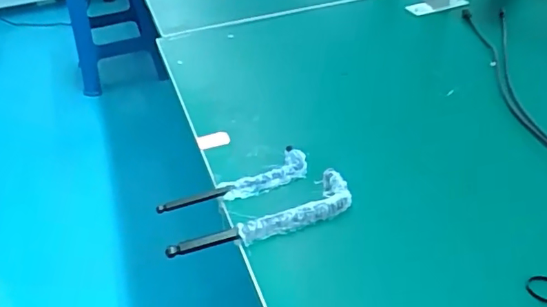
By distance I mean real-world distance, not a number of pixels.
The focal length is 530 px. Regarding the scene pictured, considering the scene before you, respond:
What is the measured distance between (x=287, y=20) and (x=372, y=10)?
5.54 inches

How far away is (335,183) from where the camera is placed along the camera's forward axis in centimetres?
50.4

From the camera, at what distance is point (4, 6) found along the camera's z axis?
8.322 feet

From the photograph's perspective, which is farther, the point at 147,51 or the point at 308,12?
the point at 147,51

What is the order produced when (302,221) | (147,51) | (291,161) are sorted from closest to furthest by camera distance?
(302,221)
(291,161)
(147,51)

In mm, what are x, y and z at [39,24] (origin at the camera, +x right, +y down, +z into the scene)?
(-1142, -631, 2570)

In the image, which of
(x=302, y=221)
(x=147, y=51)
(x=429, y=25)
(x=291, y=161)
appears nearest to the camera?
(x=302, y=221)

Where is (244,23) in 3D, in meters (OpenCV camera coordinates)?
(-0.045, -0.206, 0.836)

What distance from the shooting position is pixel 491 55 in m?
0.70

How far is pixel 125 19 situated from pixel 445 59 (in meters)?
1.71

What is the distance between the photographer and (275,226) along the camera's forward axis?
1.532ft

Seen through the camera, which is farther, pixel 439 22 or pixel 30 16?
pixel 30 16

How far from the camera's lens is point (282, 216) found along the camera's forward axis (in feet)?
1.54

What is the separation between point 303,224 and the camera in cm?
47.3

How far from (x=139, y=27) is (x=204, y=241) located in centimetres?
174.5

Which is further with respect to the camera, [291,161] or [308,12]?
[308,12]

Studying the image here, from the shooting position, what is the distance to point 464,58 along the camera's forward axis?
69.5 centimetres

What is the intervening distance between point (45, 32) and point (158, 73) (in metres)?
0.84

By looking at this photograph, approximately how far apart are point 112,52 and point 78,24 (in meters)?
0.22

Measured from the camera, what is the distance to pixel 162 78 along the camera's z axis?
7.119 ft

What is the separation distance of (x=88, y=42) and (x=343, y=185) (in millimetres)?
1872

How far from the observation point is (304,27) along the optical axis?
34.05 inches

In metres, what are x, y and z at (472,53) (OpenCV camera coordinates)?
(0.269, -0.135, 0.710)
